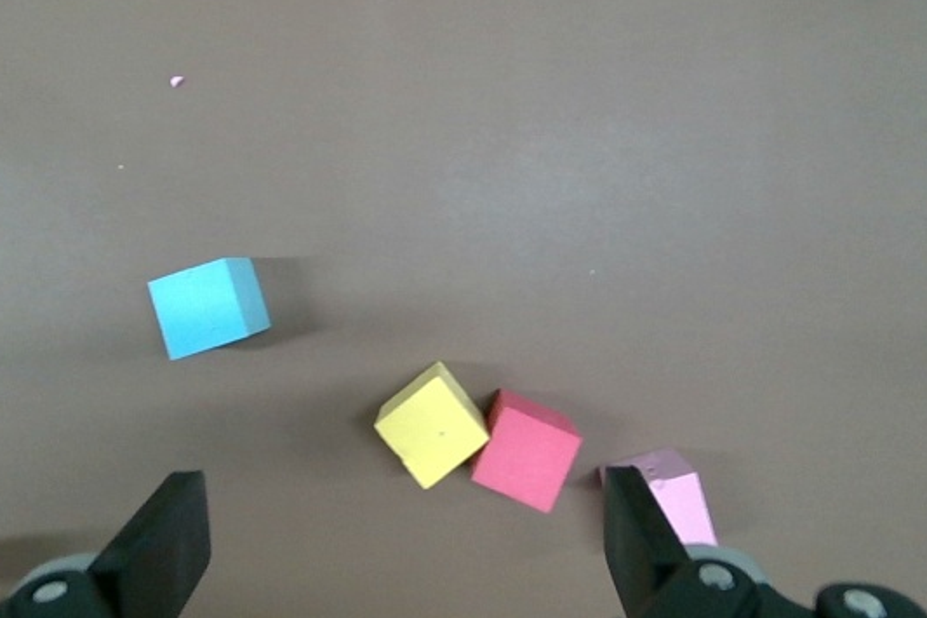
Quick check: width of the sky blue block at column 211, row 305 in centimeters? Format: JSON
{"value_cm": 7.8}
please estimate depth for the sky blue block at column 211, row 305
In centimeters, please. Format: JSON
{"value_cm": 47.9}
